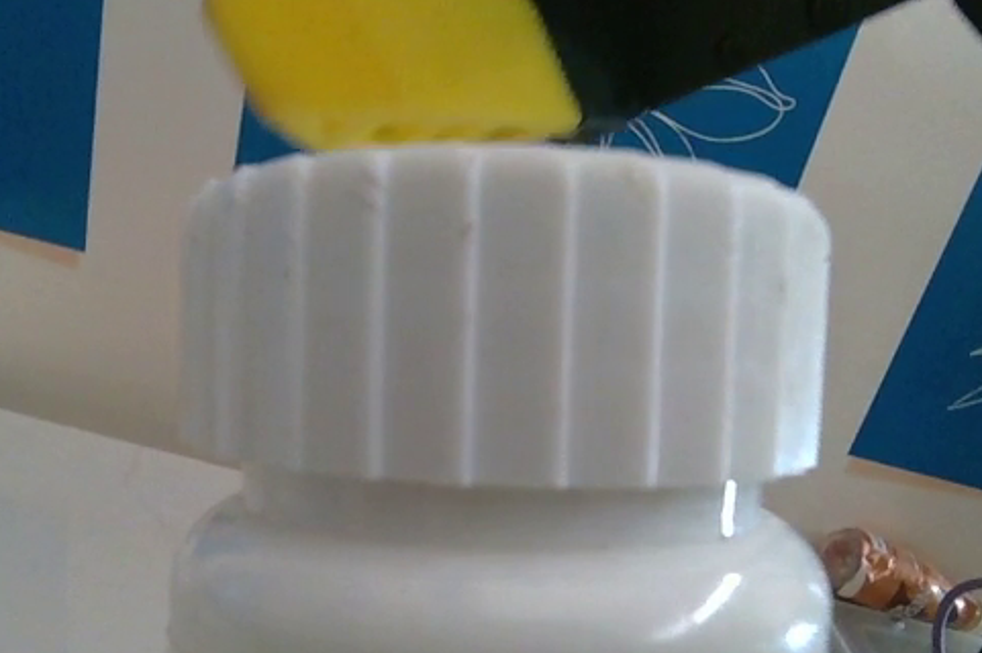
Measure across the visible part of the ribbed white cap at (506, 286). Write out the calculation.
Real span ~ 1.6 cm
Endpoints: (506, 147), (506, 484)
Span in the image = 484 - 147 = 337 px
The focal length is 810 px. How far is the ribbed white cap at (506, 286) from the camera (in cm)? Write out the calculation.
Distance = focal length * real span / span in the image = 810 * 1.6 / 337 = 3.8 cm
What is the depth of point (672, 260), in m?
0.038
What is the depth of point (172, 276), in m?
0.650
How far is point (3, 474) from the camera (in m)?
0.556
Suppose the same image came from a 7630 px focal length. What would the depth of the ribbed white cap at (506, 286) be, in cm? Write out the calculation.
Distance = focal length * real span / span in the image = 7630 * 1.6 / 337 = 36.2 cm
